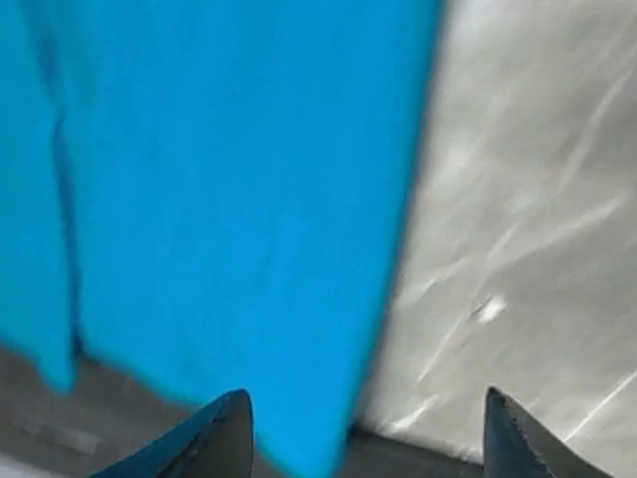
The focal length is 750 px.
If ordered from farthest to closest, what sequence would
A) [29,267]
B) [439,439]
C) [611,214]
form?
[29,267]
[439,439]
[611,214]

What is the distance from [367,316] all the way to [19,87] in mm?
130

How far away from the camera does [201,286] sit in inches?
10.31

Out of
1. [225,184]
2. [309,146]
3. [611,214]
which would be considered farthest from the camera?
[225,184]

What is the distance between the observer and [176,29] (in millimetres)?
206

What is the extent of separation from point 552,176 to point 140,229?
0.14 m

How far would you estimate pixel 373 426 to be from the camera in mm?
274

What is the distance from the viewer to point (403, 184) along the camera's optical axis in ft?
0.66

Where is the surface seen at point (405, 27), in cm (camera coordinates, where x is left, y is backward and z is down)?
(-2.0, -17.5, -4.8)

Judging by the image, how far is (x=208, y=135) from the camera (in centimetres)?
22.2

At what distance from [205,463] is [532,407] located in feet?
0.49

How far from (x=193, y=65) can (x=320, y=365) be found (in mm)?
104

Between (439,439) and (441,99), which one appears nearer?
(441,99)

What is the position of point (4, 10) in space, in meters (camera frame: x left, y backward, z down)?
(0.089, -0.229, -0.065)

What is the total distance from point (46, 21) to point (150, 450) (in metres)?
0.15

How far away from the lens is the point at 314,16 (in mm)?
185

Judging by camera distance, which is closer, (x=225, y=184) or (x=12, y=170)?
(x=225, y=184)

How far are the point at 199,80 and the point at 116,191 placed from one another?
0.200 feet

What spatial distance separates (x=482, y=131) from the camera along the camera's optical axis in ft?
0.60

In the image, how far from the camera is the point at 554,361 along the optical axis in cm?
21.6

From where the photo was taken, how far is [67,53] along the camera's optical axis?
22.9 centimetres

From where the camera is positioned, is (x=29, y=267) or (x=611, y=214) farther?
(x=29, y=267)

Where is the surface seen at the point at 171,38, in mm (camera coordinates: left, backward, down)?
(39, -209, -53)
